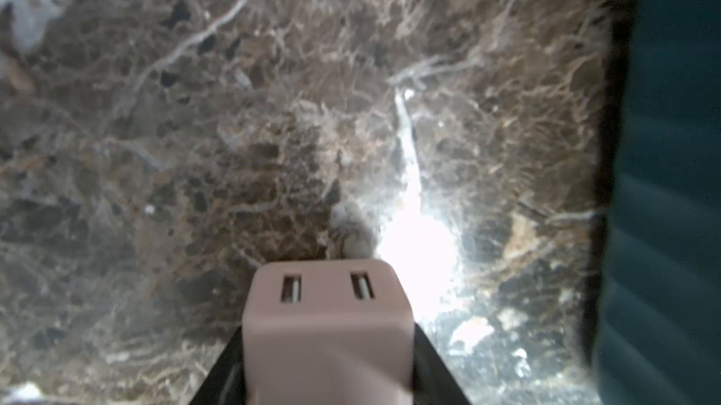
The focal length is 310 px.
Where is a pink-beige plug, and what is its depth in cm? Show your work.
Position in the image: (328, 326)
Opposite edges: (243, 352), (413, 352)
Size in the image = 413 − 243 = 170 px
Actual size ≈ 3.8 cm
Distance from the camera = focal length × actual size / size in the image = 310 × 3.8 / 170 = 6.9 cm
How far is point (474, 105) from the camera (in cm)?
8.6
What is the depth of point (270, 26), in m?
0.075
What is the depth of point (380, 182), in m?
0.089
